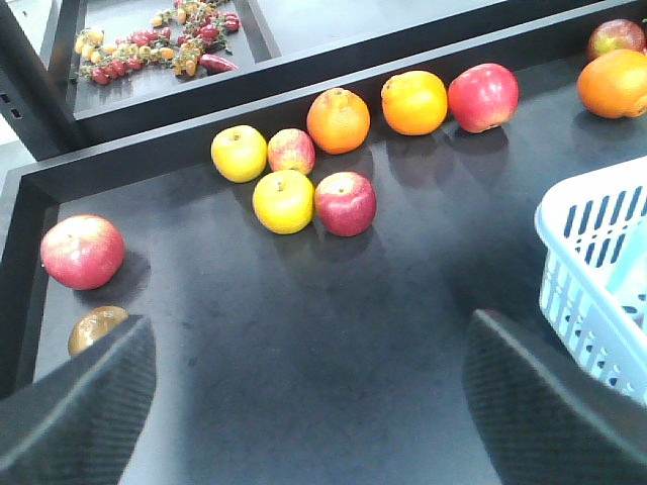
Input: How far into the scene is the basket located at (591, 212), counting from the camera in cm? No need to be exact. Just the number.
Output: 46
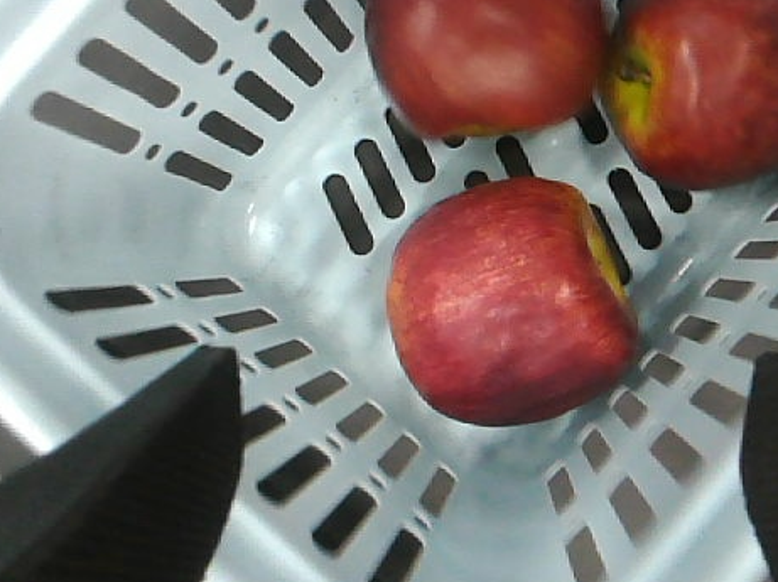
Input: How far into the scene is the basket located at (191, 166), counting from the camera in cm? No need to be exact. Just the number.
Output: 28
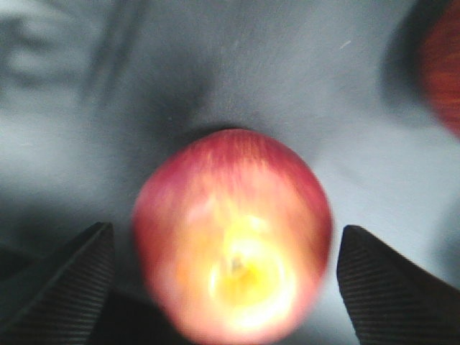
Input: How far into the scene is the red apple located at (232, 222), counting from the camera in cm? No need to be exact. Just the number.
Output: 12
